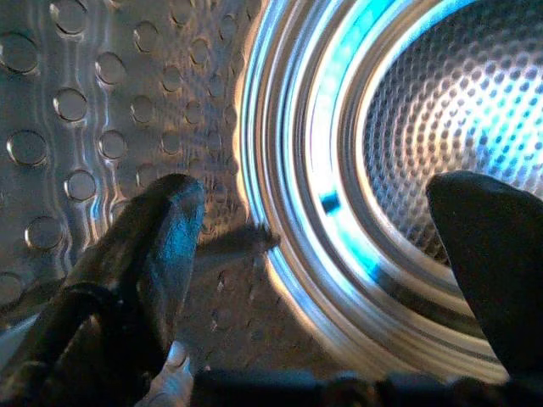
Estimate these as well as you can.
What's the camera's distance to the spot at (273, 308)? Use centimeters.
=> The camera is 43.1cm from the spot at (273, 308).
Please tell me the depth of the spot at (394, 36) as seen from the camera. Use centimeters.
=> About 39.3cm from the camera.
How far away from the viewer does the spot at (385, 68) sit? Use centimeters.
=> The spot at (385, 68) sits about 41.7cm away.
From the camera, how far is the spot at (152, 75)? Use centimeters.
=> Close to 29.9cm.
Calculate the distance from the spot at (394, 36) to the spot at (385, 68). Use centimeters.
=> Just about 3.6cm.
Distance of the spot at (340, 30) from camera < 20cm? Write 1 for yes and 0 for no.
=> 0
